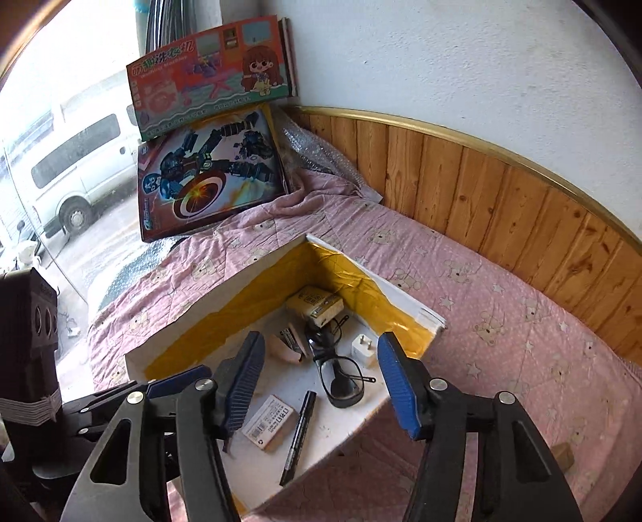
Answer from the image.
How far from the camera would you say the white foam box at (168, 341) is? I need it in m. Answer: About 0.261 m.
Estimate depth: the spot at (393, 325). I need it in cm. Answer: About 30.2 cm.
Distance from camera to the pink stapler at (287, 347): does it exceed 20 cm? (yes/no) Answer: Yes.
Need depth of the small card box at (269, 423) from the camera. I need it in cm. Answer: About 25.9 cm.
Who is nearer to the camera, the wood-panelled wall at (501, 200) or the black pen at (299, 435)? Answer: The black pen.
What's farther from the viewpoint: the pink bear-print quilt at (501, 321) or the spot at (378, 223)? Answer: The spot at (378, 223).
